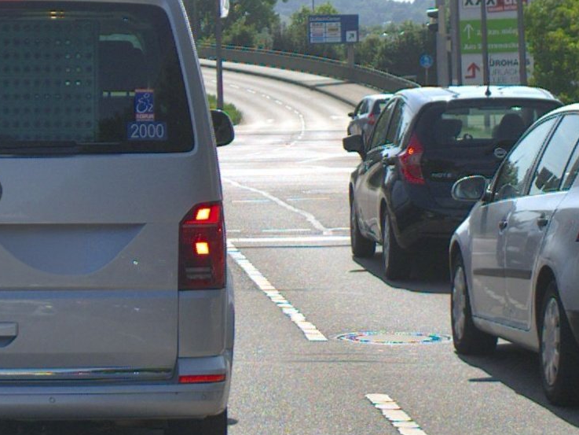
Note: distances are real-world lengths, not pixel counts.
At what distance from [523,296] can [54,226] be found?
15.5ft

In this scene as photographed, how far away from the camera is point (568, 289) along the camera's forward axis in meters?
13.1

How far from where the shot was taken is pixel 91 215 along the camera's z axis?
9793 mm

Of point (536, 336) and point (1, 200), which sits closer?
point (1, 200)

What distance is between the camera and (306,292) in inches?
795

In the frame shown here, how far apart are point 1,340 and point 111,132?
854 millimetres

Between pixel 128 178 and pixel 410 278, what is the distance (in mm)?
11862

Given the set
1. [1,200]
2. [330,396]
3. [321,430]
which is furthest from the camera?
[330,396]

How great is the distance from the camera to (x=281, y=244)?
25.5 metres

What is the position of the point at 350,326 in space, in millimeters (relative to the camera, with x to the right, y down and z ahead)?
(394, 703, 17518)

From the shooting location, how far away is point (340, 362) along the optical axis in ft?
49.7

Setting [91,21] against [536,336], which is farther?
[536,336]

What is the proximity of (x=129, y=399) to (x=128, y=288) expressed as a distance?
0.40m

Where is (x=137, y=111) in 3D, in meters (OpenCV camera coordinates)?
(-0.55, -0.39, 9.83)

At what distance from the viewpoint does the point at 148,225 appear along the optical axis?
981cm

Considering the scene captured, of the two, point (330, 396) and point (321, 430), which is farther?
point (330, 396)

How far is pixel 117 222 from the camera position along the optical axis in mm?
9792

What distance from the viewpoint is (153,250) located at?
9784mm

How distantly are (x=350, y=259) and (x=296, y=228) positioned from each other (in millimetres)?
4241

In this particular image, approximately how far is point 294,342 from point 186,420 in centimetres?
650

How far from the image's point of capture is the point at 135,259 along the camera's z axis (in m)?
9.79

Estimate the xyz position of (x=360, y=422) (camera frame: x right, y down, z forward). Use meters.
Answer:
(0.33, 0.94, 12.52)

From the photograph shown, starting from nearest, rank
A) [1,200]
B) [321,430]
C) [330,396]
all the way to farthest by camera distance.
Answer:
1. [1,200]
2. [321,430]
3. [330,396]
